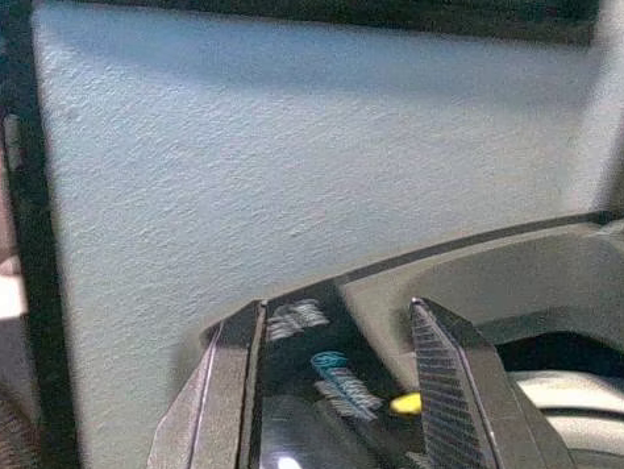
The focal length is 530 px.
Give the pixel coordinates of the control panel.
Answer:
(342, 391)

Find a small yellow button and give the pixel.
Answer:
(404, 402)

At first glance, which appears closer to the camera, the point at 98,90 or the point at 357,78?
the point at 98,90

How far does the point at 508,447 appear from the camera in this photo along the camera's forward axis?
0.235ft

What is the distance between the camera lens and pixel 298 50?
1.520 ft

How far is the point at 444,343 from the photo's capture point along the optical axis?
9.1 cm

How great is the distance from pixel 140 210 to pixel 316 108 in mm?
184

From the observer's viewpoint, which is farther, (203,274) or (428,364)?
(203,274)

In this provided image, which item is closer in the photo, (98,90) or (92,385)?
(98,90)

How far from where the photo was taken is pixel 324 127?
502 millimetres

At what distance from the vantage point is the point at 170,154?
0.444 m

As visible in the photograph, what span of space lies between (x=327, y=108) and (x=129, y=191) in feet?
0.638

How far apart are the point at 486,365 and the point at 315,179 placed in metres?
0.440

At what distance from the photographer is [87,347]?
47.6 centimetres

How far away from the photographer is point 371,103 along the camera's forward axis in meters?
0.515

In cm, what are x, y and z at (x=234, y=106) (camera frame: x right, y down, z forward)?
(-6.6, -11.1, 45.6)

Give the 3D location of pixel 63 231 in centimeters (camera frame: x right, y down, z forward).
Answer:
(-20.5, -0.3, 42.7)

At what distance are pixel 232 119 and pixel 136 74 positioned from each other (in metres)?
0.088

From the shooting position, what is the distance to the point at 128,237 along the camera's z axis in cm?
45.4
